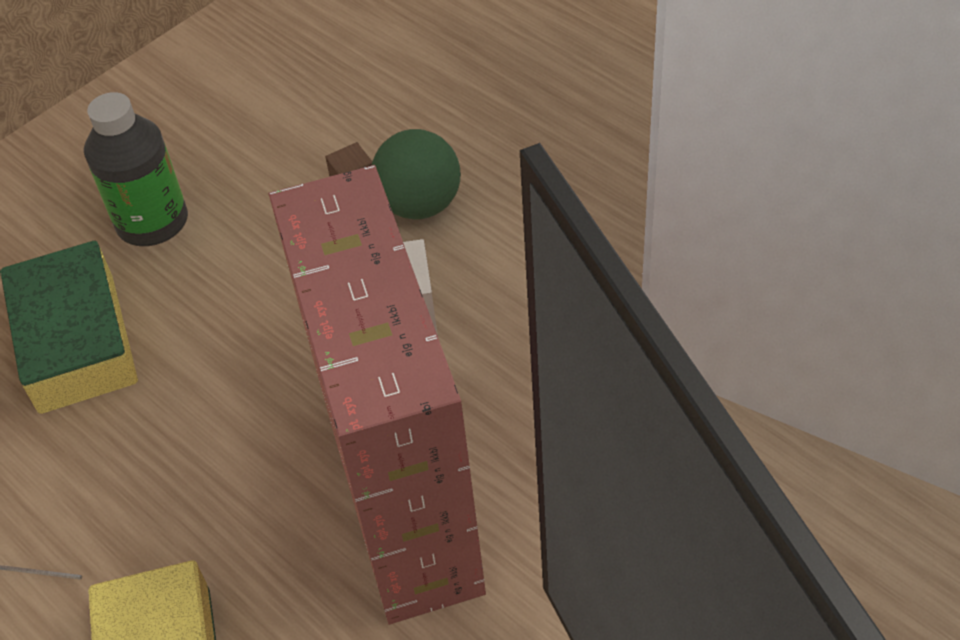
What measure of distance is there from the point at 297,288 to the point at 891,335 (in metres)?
0.336

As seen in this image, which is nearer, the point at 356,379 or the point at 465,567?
the point at 356,379

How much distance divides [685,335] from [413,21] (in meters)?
0.436

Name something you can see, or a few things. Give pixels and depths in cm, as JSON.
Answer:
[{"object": "bottle", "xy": [133, 173], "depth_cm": 94.2}, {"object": "sponge", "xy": [67, 327], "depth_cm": 90.4}]

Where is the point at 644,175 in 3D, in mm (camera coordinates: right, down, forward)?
(126, -110, 1014)

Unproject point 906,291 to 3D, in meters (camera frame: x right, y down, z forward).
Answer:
(0.232, -0.016, 0.722)

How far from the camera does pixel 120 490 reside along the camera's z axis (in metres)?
0.869

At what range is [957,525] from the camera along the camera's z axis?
81.6cm

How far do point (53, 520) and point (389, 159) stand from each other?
0.338 meters

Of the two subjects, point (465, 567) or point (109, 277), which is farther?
point (109, 277)

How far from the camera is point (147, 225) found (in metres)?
0.983

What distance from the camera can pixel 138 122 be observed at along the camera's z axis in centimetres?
94.1

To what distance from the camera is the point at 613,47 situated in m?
1.106

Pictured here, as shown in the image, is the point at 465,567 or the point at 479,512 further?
the point at 479,512

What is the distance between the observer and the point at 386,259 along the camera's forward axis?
700 mm

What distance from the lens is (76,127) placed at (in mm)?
1087

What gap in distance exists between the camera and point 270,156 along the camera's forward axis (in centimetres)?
105.2

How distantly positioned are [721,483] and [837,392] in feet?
1.473
